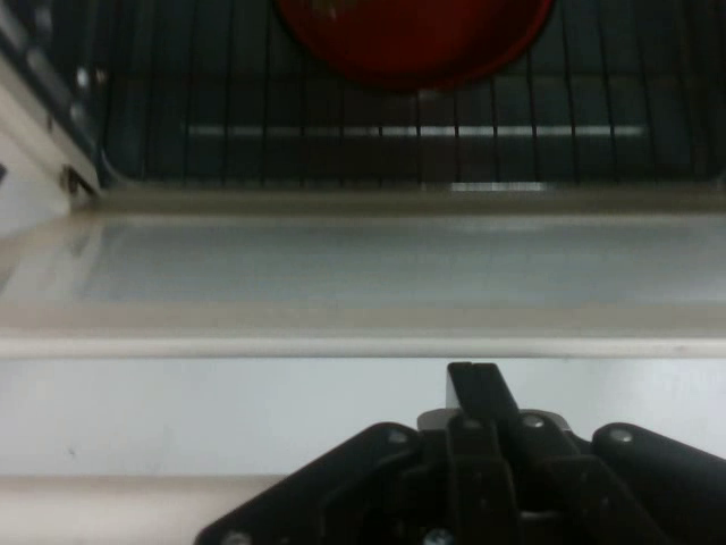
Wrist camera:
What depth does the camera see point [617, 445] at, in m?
0.130
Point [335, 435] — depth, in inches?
15.7
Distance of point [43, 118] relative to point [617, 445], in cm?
29.8
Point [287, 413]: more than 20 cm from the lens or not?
yes
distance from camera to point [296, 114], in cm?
44.5
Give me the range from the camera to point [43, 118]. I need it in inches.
12.9
